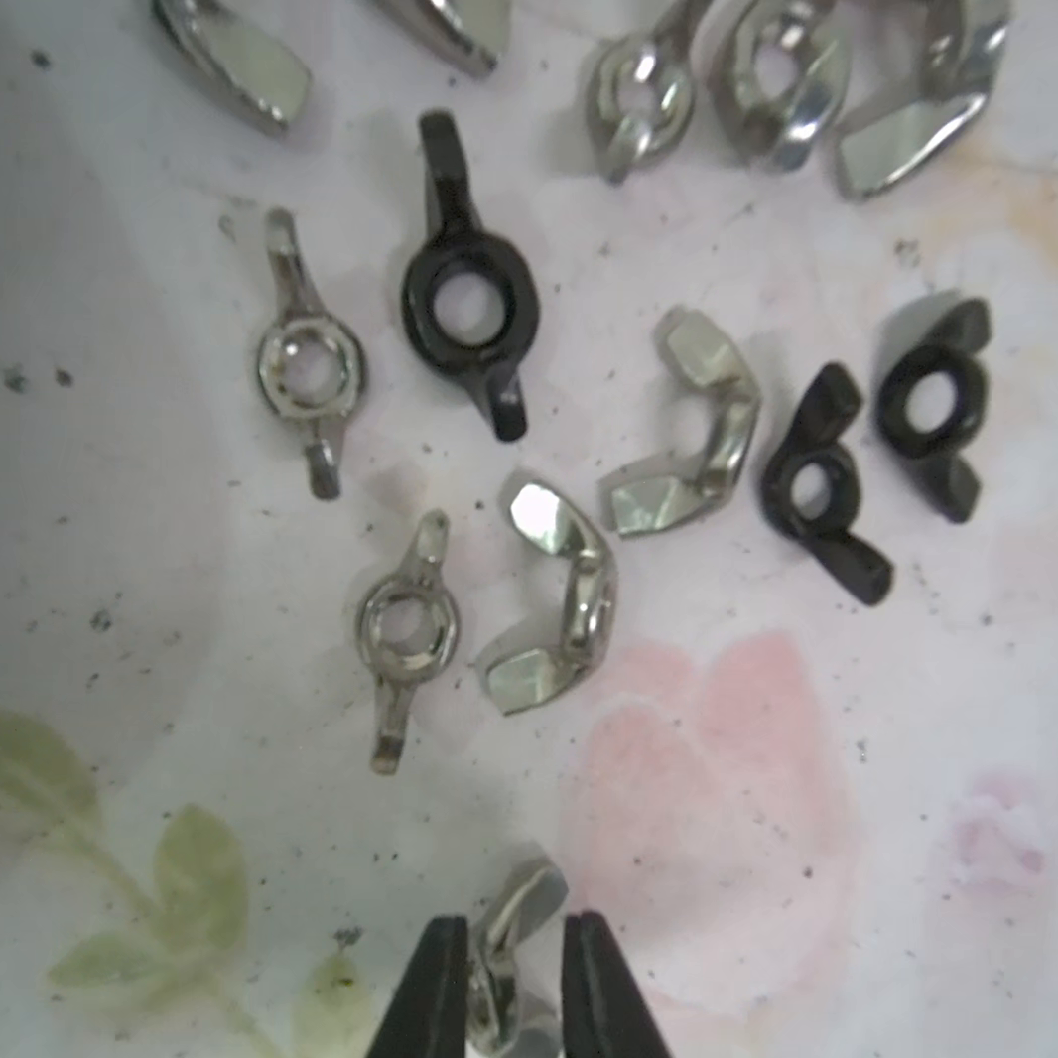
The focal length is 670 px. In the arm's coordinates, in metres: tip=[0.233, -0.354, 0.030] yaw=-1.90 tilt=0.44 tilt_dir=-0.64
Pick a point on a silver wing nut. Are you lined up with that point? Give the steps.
Silver wing nut: at (507, 975)
Spot straight below the gripper: (505, 904)
Gap right in the picture ≈ 0.000 m
Gap up in the picture ≈ -0.010 m
Picture right, in the arm's axes = (cos(yaw), sin(yaw)) = (cos(-1.90), sin(-1.90)) = (-0.323, -0.946)
Picture up, in the arm's axes = (-sin(yaw), cos(yaw)) = (0.946, -0.323)
Move = gap right · picture right + gap up · picture up = 0.000 · (-0.323, -0.946) + (-0.010) · (0.946, -0.323) = (-0.009, 0.003) m
Target = tip + move = (0.233, -0.354) + (-0.009, 0.003) = (0.224, -0.351) m
Distance to move = √((-0.009)² + 0.003²) = 0.009 m
Lined up (within 0.02 m)? 0.009 < 0.02, so yes
